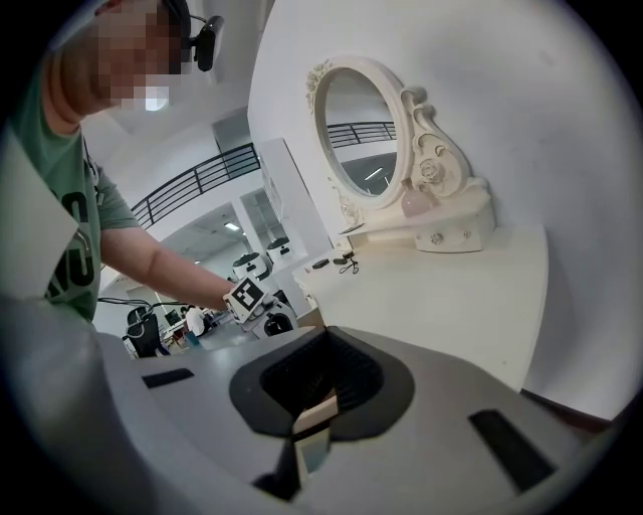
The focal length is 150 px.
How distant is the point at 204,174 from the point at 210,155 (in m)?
0.632

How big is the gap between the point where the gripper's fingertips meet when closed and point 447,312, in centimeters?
18.9

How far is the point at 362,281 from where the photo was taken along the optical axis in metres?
0.388

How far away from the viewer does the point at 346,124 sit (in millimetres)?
549

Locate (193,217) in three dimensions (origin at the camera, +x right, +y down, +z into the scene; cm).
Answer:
(-301.1, -83.2, 282.9)

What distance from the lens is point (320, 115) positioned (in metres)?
0.621

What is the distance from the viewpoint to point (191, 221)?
2.824m

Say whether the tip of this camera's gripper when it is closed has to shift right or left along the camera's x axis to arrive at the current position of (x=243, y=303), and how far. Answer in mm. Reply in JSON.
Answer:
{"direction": "left", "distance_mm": 166}

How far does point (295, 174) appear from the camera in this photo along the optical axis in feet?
4.325

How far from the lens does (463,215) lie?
0.229 m

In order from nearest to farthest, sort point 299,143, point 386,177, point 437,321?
1. point 437,321
2. point 386,177
3. point 299,143

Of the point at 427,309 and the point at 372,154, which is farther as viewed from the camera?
the point at 372,154

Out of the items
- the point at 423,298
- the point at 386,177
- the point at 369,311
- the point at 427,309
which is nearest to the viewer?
the point at 427,309

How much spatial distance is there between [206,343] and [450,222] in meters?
3.917

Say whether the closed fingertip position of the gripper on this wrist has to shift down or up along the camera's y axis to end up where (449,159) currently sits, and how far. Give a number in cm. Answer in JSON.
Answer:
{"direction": "up", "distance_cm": 28.8}

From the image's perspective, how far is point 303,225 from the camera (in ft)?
4.477

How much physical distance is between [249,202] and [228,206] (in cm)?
58.9

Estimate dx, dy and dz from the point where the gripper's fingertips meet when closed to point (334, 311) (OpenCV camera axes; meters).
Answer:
(0.029, 0.072, 0.212)

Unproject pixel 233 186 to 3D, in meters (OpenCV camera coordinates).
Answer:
(-2.072, -1.541, 3.026)

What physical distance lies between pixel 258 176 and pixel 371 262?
3629 millimetres

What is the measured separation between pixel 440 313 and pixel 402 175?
0.420 m

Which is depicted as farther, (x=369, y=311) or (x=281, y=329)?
(x=281, y=329)

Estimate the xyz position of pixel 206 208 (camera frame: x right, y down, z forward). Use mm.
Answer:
(-2688, -1032, 2902)

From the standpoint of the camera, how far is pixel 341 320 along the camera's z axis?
278 millimetres

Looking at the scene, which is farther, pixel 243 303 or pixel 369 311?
pixel 243 303

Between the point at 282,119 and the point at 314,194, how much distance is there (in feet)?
2.460

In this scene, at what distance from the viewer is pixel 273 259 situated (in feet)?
8.727
